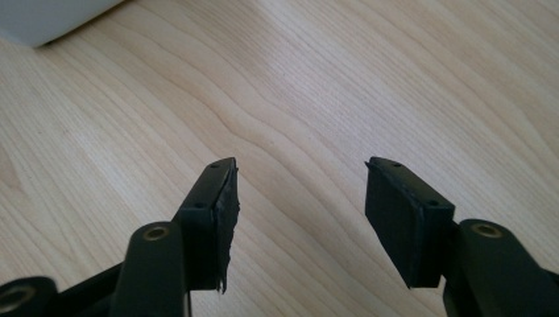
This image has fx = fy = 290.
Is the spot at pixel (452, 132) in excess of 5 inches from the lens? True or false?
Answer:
true
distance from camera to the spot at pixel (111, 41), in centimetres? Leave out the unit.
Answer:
17.5
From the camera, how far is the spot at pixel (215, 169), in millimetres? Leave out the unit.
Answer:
96
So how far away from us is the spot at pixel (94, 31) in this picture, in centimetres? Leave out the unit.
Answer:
17.7
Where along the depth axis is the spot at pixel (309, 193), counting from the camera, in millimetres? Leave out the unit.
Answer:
156
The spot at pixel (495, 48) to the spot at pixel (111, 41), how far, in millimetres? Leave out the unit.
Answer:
234
